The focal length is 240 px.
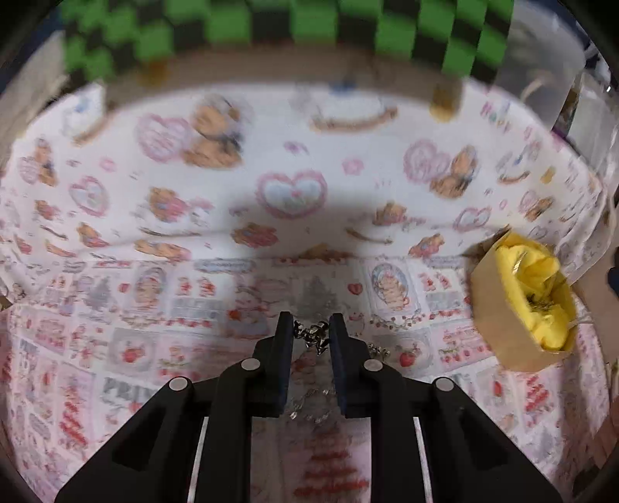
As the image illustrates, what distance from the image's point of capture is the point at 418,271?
0.553 feet

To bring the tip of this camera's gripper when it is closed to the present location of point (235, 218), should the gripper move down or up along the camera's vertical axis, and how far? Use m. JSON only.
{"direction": "up", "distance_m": 0.057}

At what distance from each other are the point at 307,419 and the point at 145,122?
0.547 feet

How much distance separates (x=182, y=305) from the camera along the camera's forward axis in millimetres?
137

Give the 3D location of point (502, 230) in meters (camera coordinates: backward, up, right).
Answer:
(-0.158, 0.025, 0.173)

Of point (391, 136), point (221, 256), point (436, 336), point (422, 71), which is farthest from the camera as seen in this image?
point (221, 256)

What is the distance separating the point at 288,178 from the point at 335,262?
7.7 cm

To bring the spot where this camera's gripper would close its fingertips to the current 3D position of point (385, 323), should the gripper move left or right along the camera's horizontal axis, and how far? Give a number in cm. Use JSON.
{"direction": "right", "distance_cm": 5.0}

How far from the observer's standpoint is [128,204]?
108mm

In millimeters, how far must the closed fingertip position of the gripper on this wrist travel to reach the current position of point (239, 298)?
47

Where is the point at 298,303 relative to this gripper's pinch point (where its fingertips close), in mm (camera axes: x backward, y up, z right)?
(-19, 6, -6)

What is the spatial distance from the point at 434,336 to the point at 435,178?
101 millimetres

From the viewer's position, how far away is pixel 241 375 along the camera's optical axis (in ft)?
0.228

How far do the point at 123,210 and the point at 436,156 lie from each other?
183mm

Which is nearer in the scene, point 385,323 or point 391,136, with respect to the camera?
point 391,136

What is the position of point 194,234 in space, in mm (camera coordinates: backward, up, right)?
(-139, 15, -72)

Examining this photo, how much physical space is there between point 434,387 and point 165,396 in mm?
86

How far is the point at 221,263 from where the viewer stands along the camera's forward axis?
0.161 metres

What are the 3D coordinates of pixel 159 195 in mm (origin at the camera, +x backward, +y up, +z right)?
(-109, 34, -81)

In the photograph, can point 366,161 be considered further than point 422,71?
Yes

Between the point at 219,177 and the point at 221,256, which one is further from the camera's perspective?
the point at 221,256

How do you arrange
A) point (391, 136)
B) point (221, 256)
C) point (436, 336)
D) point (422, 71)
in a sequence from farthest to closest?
point (221, 256)
point (436, 336)
point (391, 136)
point (422, 71)

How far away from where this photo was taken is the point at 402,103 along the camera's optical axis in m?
0.084

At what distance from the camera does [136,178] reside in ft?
0.320

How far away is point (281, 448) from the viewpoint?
0.303 ft

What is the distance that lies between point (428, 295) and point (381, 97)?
135mm

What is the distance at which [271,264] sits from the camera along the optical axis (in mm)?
165
